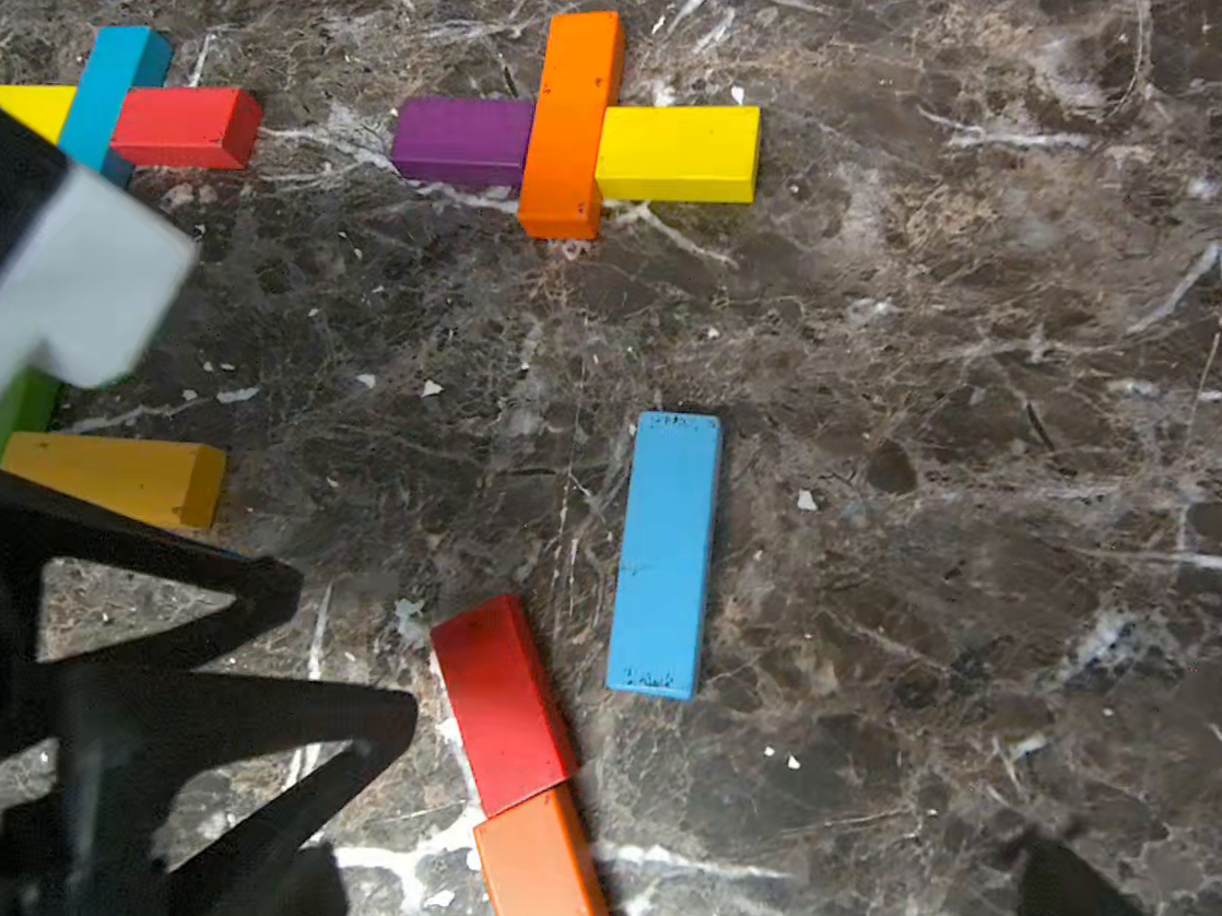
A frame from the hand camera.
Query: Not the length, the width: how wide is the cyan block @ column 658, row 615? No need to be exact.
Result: Close to 3 cm.
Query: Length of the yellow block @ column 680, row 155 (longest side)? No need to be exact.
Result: My estimate is 6 cm.
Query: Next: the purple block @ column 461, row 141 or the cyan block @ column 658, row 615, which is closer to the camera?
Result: Going with the cyan block.
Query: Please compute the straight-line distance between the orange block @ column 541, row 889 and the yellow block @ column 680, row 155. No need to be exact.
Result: Around 24 cm.
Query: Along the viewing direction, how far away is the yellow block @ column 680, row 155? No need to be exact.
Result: Somewhere near 28 cm.
